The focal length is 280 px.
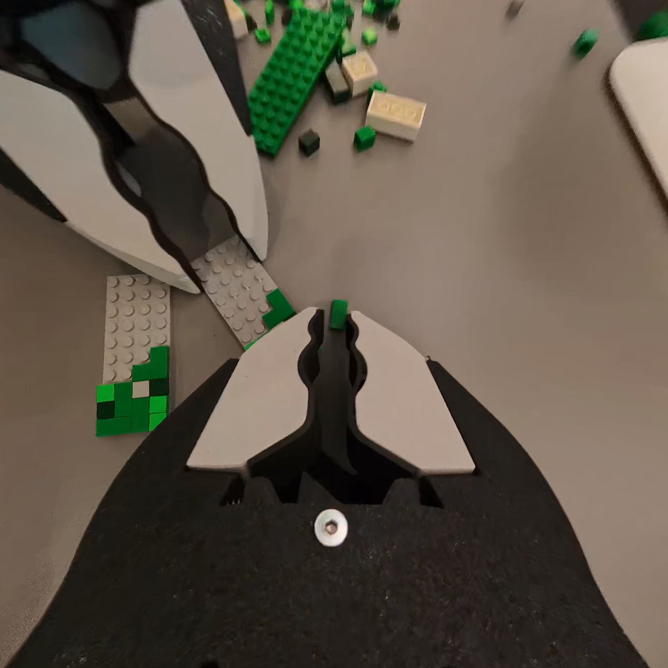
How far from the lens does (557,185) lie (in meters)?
0.171

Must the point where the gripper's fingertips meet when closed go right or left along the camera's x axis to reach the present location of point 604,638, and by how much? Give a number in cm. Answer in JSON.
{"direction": "right", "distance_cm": 4.0}

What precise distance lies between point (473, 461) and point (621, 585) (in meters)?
0.154

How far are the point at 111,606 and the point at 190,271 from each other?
125mm

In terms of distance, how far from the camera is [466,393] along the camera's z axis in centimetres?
8.2

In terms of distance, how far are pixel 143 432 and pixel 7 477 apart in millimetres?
63

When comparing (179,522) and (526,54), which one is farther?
(526,54)

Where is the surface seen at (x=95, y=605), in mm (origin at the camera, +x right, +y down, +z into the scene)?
(-35, 40, 41)

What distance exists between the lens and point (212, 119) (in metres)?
0.106

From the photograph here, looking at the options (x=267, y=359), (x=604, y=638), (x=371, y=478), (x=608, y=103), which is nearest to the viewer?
(x=604, y=638)

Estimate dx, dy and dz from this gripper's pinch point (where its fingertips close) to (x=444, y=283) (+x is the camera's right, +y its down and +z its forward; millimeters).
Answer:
(62, -19, 14)

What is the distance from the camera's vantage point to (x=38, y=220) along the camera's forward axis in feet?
0.506

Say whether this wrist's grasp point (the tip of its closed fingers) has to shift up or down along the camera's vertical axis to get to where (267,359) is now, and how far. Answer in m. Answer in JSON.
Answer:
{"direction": "down", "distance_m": 0.018}

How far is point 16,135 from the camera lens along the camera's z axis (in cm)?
8.8

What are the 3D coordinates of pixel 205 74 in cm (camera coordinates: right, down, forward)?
(-4.5, -9.1, 9.8)

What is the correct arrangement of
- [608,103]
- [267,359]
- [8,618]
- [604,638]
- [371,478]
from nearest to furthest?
[604,638]
[371,478]
[267,359]
[8,618]
[608,103]

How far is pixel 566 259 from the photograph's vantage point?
16.3 centimetres

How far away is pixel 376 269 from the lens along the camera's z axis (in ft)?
0.517

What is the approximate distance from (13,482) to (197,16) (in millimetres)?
206

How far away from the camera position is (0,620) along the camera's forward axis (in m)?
0.122

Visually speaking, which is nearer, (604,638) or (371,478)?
(604,638)

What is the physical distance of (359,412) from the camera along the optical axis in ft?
0.248

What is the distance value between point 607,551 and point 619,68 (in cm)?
28.8

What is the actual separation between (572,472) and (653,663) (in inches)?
3.36

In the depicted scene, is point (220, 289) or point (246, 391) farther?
point (220, 289)

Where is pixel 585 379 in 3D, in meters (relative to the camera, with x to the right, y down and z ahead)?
(0.135, 0.024, 0.150)

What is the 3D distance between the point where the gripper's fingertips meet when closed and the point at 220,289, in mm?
63
